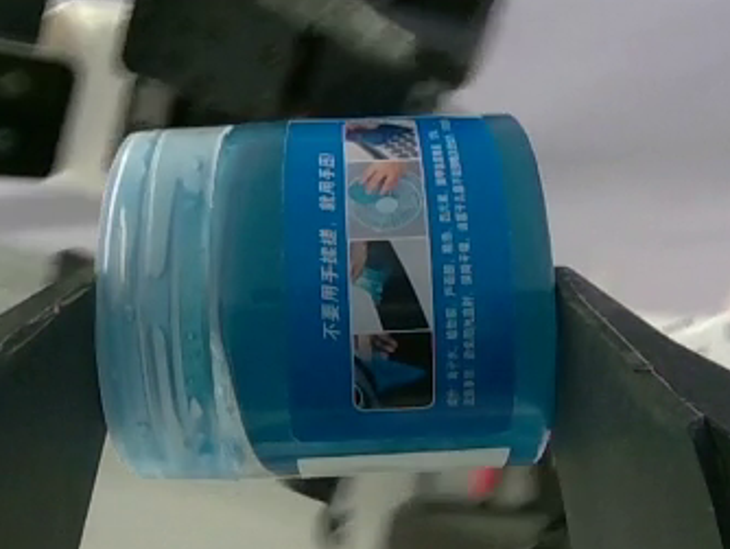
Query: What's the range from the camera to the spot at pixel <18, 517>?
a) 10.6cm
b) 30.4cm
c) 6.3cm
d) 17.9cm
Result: a)
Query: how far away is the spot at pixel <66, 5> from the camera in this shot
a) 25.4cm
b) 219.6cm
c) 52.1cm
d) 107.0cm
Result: a)
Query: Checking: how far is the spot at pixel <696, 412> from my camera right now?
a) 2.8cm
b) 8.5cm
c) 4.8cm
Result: b)
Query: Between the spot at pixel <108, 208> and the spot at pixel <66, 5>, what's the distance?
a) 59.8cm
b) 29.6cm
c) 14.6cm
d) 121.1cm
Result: c)
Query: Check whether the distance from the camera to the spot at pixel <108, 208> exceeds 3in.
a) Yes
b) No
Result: a)
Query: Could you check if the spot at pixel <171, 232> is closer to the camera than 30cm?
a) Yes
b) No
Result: a)
